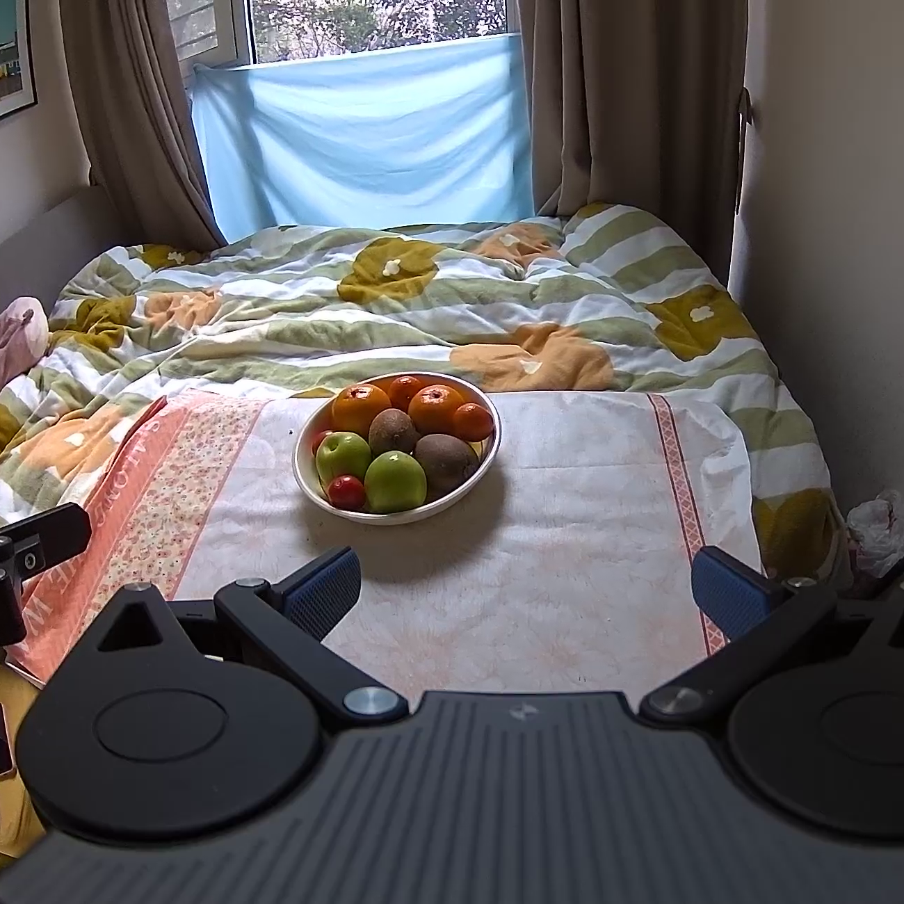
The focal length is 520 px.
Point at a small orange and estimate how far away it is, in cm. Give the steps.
Location: (434, 406)
Opposite edges: (412, 399), (452, 417)
Size in the image = √((452 - 412)² + (417 - 399)²) = 44 px
Actual size ≈ 4.3 cm
Distance = focal length · actual size / size in the image = 520 · 4.3 / 44 = 50.8 cm
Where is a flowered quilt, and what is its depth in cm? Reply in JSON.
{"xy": [596, 300], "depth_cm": 101.6}
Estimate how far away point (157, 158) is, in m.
1.229
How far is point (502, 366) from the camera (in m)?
0.904
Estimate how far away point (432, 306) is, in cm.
104.7
